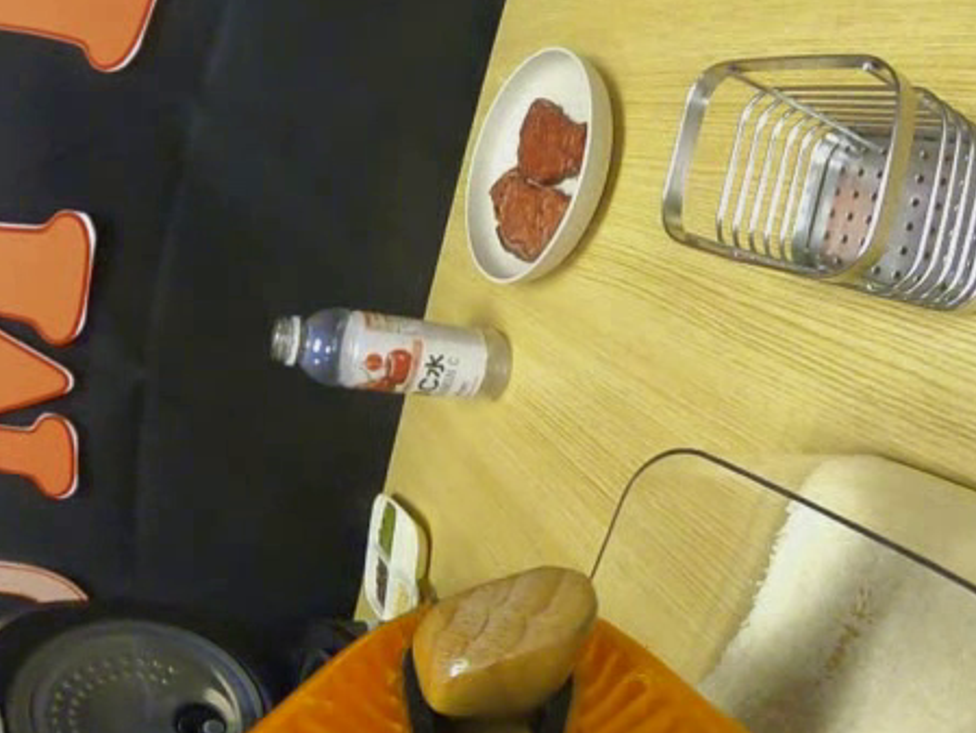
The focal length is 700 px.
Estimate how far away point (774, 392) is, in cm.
31.9
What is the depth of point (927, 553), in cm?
20.8
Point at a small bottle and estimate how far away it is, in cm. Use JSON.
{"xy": [370, 351], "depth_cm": 52.9}
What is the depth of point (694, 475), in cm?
35.9
